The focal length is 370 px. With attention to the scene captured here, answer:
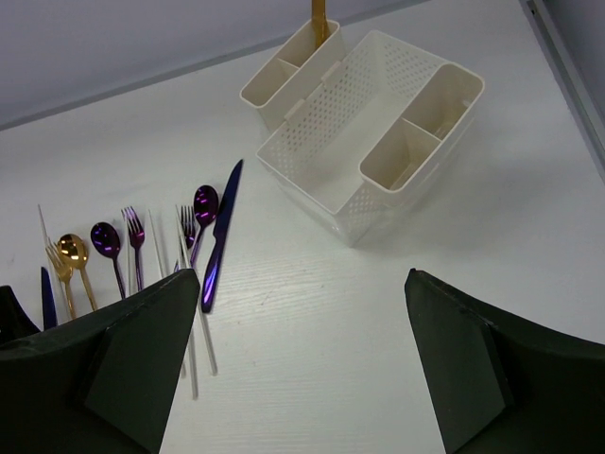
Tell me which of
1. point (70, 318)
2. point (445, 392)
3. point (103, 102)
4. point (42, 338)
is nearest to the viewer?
point (42, 338)

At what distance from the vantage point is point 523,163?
16.41 inches

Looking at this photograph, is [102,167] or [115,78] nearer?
[102,167]

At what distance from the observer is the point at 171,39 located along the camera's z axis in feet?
1.990

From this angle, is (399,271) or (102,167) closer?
(399,271)

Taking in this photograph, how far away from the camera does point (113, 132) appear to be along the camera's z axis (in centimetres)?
62.5

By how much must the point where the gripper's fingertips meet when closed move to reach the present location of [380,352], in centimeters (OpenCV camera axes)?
(8.4, 11.1, 23.7)

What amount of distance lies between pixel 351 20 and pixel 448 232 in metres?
0.381

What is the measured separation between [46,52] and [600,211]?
2.661 ft

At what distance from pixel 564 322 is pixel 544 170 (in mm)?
164

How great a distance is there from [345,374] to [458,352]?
12.42 inches

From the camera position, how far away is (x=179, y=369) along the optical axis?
12.8 cm

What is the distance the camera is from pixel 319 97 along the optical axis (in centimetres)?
42.0

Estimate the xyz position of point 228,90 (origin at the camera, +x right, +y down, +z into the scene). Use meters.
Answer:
(-0.112, -0.213, 0.586)

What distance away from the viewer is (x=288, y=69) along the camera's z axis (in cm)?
40.1

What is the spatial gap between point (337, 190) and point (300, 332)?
0.177 meters

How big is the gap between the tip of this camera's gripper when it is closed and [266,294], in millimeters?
305

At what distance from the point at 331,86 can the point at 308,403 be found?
347mm

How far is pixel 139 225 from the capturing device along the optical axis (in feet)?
1.748

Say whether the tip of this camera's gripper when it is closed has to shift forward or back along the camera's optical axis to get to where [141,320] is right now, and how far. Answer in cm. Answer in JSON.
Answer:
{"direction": "back", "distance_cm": 4.9}

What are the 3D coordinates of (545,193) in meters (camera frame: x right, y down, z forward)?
(0.267, -0.035, 0.398)

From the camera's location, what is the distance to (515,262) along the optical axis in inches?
15.04

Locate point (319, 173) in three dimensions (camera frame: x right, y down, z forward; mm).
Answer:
(25, -67, 480)

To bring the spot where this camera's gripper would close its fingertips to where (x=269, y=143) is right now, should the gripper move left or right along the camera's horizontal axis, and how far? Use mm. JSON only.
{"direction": "left", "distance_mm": 32}

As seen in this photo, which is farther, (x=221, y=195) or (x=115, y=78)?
(x=115, y=78)

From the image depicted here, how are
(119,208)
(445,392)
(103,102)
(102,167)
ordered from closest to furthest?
1. (445,392)
2. (119,208)
3. (102,167)
4. (103,102)

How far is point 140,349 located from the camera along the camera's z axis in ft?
0.325
